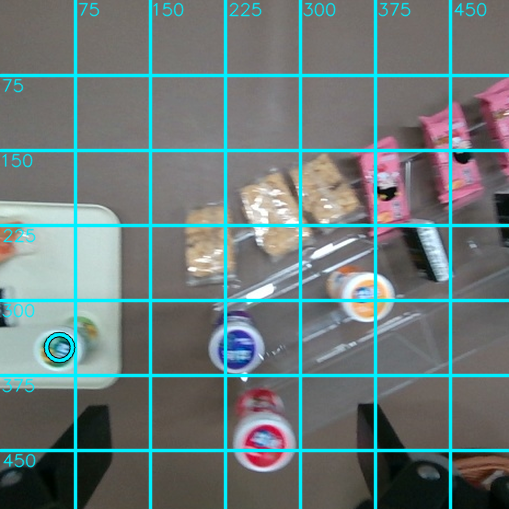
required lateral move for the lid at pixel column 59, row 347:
left
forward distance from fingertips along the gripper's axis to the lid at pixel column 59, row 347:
35.9 centimetres
